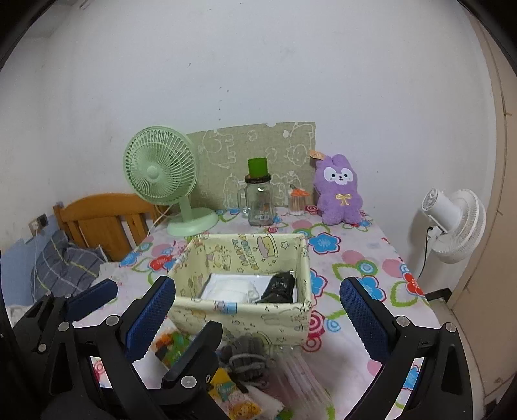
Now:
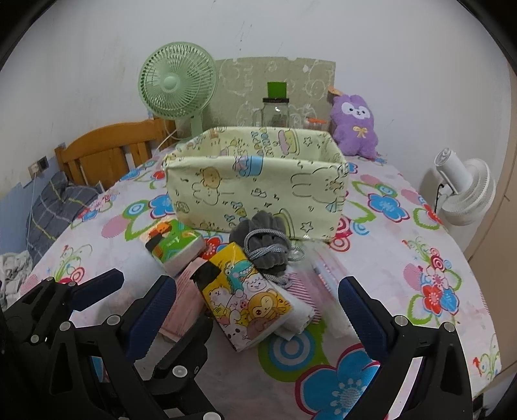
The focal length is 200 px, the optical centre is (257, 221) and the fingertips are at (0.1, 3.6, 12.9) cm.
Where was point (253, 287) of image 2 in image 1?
[235, 399]
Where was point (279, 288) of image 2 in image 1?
[257, 391]
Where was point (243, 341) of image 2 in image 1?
out of view
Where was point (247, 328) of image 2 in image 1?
out of view
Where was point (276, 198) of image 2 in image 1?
[252, 325]
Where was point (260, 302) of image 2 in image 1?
[240, 408]
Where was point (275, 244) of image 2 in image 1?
[253, 363]
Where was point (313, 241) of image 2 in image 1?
[289, 346]
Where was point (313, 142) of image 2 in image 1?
[290, 245]
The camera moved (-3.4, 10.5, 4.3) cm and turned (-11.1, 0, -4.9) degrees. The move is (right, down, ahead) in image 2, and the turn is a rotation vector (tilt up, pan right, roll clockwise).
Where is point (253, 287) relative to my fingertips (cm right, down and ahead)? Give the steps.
In image 1: (235, 399)
Lens distortion: too large to triangulate
Estimated depth ≈ 13.3 cm
Right of the camera ≈ -0.3 cm
Down from the camera ≈ 4.6 cm
From the fingertips = (right, down, depth) − fingertips = (-0.3, 4.6, 13.3) − (0.1, 3.6, 12.9) = (-0.4, 1.0, 0.4) cm
Is that point where the fingertips would close? maybe
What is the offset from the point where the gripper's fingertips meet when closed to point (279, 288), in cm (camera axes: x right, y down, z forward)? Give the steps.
In image 1: (257, 391)
Lens distortion: too large to triangulate
Estimated depth ≈ 16.1 cm
Right of the camera ≈ 1.9 cm
Down from the camera ≈ 5.6 cm
From the fingertips = (right, down, depth) − fingertips = (1.9, 5.6, 16.1) − (0.1, 3.6, 12.9) = (1.8, 2.0, 3.2) cm
Is that point where the fingertips would close? no
